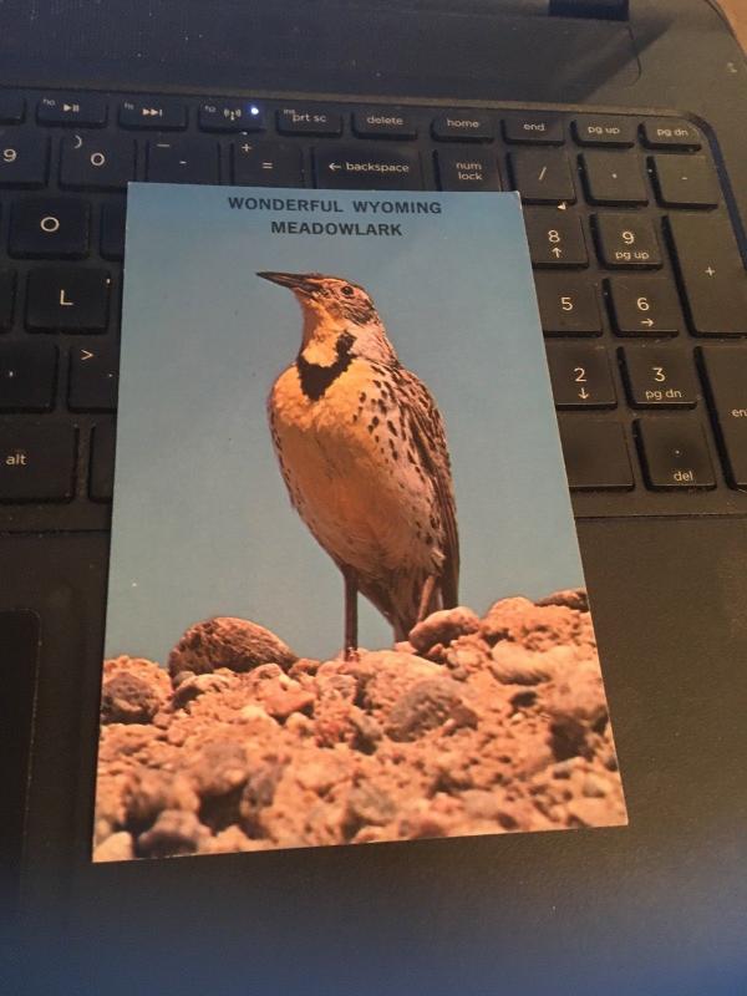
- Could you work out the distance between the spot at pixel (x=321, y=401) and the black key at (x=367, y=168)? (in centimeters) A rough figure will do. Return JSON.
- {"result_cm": 6}
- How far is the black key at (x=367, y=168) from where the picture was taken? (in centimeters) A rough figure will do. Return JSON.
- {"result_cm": 30}
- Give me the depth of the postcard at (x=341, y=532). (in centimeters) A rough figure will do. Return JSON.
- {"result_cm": 26}
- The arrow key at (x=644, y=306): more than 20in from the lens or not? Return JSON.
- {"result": false}
